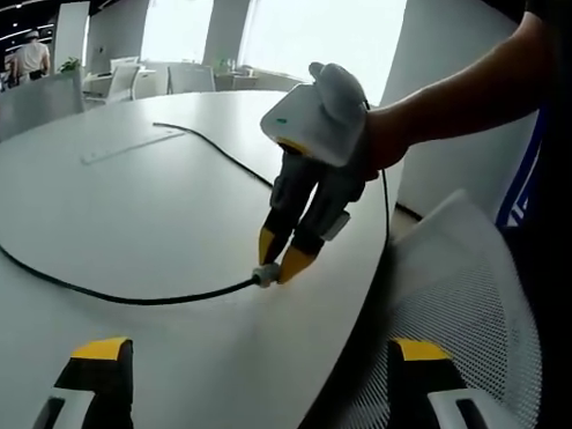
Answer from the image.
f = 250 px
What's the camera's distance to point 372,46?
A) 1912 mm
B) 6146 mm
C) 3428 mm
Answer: A) 1912 mm
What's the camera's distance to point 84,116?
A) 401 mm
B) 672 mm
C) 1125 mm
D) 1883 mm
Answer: B) 672 mm
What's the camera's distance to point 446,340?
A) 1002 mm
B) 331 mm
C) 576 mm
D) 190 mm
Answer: D) 190 mm
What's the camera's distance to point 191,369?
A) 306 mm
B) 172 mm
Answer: B) 172 mm
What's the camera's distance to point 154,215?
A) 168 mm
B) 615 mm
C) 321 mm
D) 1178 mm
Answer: C) 321 mm
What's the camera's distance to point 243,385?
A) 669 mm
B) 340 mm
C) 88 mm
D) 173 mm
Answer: D) 173 mm
